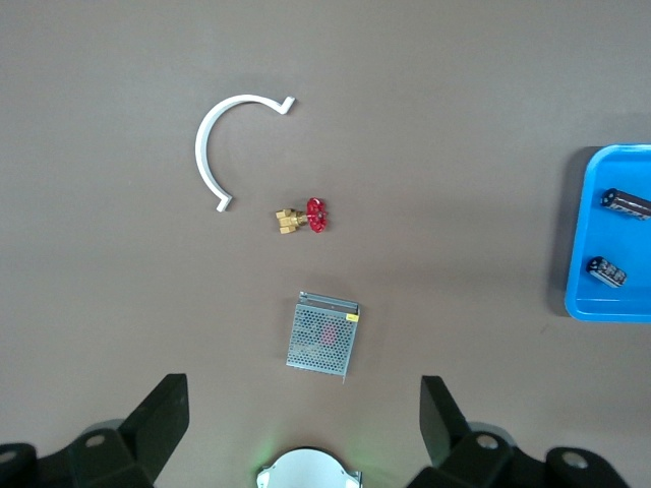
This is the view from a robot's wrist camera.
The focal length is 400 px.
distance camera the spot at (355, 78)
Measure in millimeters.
I'd say 563 mm.
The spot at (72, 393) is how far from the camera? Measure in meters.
It's about 0.718 m away.
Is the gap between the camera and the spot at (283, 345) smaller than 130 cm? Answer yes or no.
Yes
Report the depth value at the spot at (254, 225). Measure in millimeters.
623 mm or so.
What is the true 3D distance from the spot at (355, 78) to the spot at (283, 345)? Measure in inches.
17.2 in or so.
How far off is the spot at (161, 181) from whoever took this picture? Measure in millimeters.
I'd say 615 mm.
